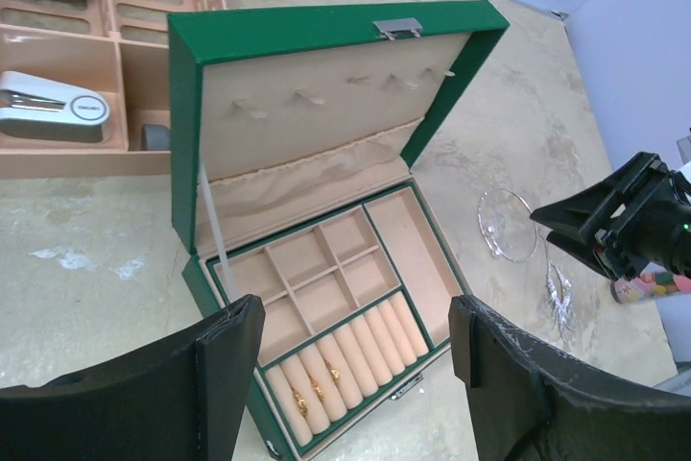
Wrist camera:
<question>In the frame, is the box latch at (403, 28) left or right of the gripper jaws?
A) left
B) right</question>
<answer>B</answer>
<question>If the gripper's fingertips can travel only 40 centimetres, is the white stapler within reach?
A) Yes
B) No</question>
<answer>A</answer>
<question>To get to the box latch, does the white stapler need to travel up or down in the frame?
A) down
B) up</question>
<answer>B</answer>
